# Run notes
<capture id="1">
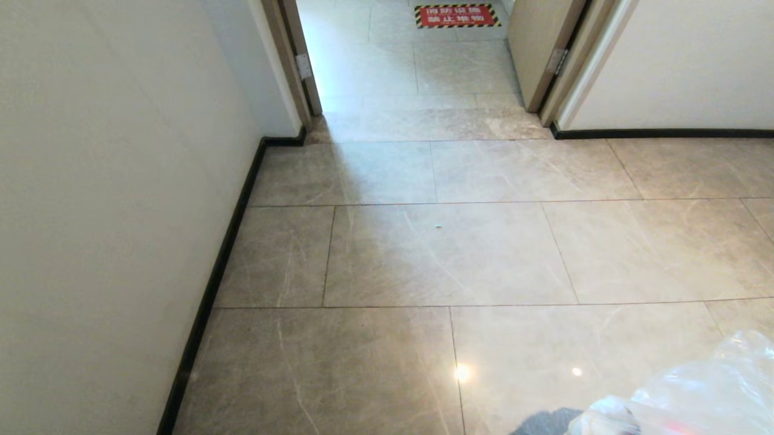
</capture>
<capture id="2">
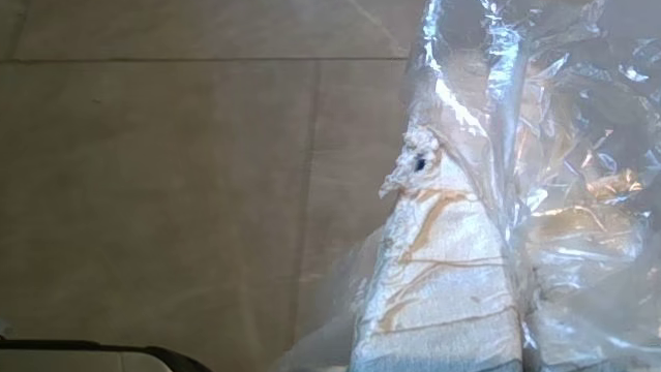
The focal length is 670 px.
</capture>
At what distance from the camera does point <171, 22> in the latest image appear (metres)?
0.868
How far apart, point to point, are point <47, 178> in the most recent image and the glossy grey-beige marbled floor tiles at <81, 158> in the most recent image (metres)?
0.043
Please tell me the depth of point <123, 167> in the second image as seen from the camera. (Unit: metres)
0.818
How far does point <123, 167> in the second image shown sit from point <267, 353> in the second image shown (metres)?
0.281
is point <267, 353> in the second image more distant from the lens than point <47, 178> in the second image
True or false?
false
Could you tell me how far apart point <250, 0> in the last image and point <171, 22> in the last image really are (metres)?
0.105
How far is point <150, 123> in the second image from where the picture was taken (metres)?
0.828
